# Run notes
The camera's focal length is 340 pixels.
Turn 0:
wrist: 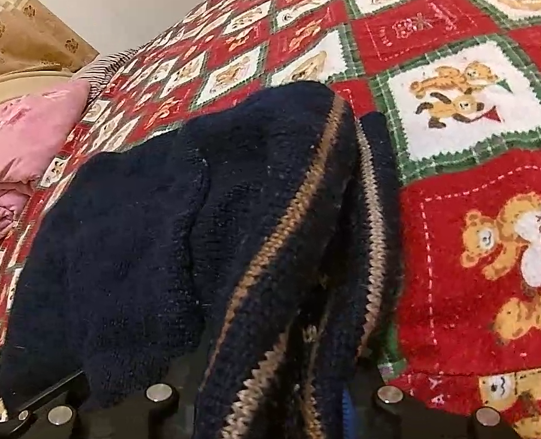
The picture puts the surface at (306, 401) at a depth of 3.0 in.
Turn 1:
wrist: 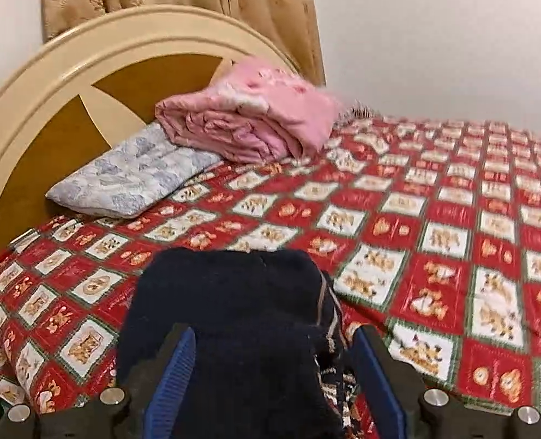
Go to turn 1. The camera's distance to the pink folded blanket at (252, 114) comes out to 35.5 in.
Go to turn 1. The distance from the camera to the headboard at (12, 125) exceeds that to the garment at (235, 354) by 14.8 in.
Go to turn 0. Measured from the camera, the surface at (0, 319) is 15.7 in away.
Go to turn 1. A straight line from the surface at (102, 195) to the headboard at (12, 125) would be 13.6 in long.
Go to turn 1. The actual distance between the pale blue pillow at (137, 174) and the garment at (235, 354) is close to 27.2 in.
